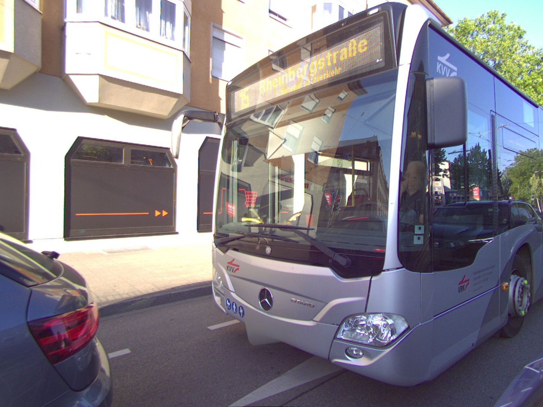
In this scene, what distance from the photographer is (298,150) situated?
10.7 feet

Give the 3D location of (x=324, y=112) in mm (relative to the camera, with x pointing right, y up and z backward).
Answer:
(479, 802, -3067)

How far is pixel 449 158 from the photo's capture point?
2.77m

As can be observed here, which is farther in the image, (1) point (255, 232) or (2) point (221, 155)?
(2) point (221, 155)

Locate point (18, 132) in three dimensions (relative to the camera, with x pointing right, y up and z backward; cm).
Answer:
(-563, 152, -736)

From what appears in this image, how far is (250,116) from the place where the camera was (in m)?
3.56

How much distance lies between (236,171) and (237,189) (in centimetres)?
22

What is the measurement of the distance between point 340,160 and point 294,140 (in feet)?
2.01

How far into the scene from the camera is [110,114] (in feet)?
28.4

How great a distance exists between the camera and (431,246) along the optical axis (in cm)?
692

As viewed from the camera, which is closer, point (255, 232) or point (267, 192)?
point (255, 232)

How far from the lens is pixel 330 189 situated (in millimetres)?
3731

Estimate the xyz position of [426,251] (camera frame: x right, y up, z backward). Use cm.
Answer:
(317, -94, -697)

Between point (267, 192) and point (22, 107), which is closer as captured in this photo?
point (267, 192)

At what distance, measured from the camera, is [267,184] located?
472 cm

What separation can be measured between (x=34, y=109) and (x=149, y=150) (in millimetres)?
2777

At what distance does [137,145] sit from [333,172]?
7430mm

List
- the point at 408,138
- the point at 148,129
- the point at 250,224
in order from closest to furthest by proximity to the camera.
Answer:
1. the point at 408,138
2. the point at 250,224
3. the point at 148,129

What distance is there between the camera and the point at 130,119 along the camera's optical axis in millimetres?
8977

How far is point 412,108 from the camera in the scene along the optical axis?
8.08 ft

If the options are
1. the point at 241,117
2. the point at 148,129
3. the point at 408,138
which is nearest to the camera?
the point at 408,138

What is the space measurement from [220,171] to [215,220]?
1.82 ft

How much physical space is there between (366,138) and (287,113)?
873mm
